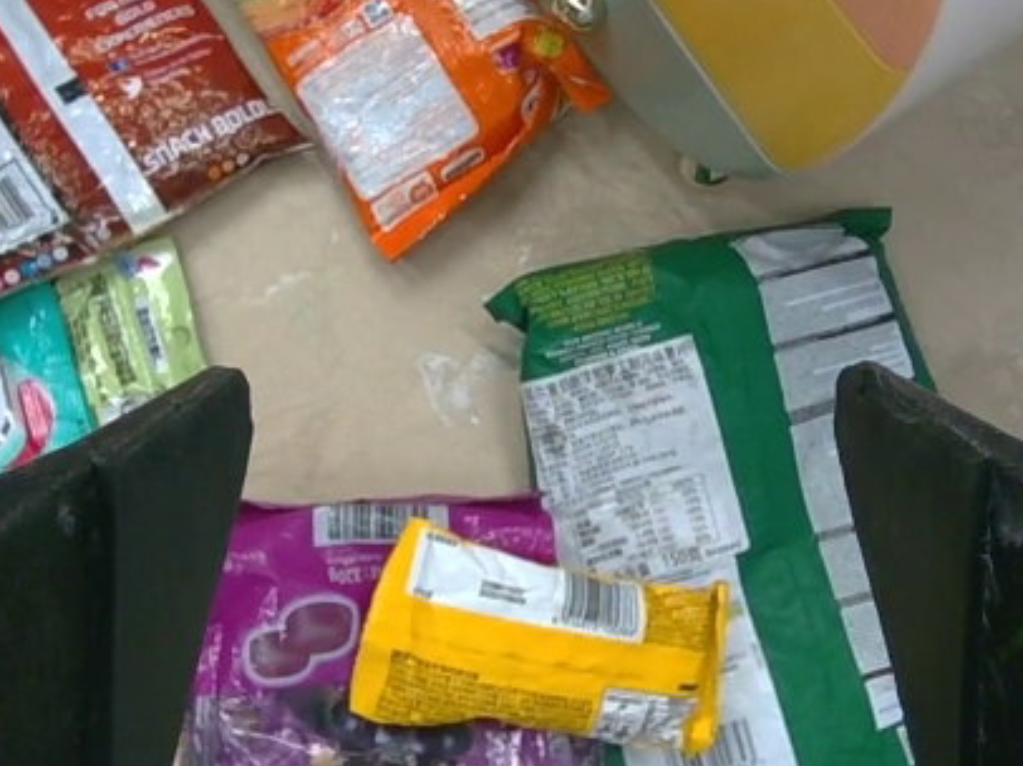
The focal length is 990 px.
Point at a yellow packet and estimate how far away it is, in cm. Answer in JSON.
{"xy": [477, 631], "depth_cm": 32.3}
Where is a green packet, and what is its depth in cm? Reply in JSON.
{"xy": [679, 364], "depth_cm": 40.3}
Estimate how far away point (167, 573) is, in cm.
11.7
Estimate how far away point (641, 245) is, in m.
0.45
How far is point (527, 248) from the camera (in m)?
0.44
